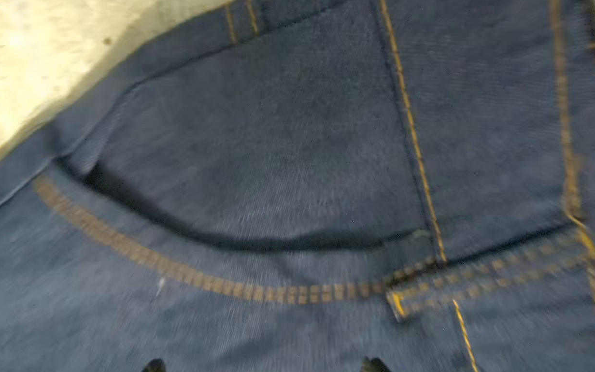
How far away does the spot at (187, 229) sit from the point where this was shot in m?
Approximately 0.123 m.

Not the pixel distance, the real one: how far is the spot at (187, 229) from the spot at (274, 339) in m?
Around 0.055 m.

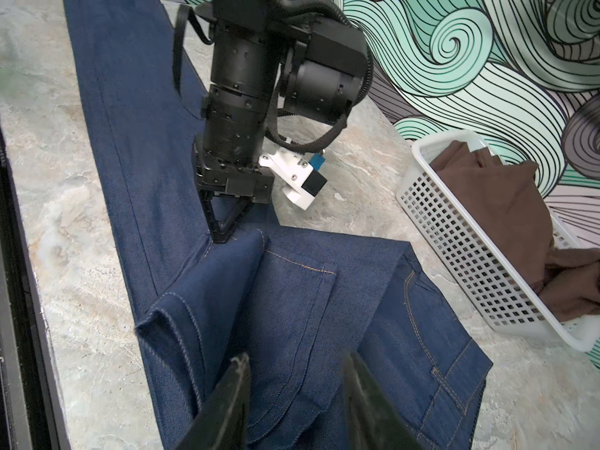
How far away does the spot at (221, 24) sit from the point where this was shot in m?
Approximately 0.197 m.

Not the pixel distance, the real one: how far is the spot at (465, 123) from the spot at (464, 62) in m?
Around 0.115 m.

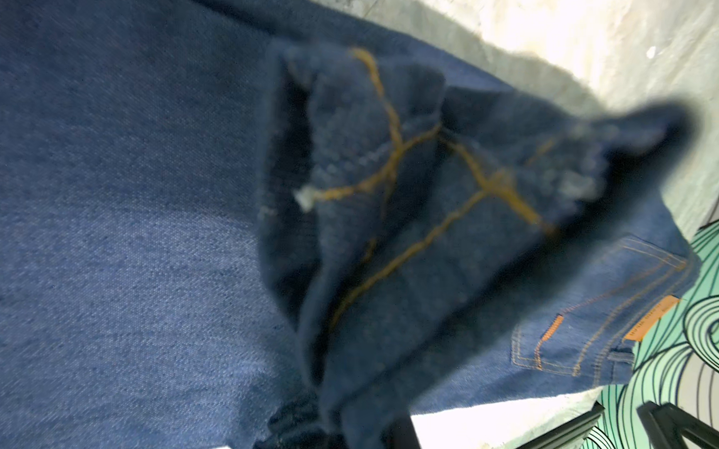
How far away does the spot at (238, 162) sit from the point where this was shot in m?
Approximately 0.105 m.

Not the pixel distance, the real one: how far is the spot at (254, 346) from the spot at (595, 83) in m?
Around 0.263 m.

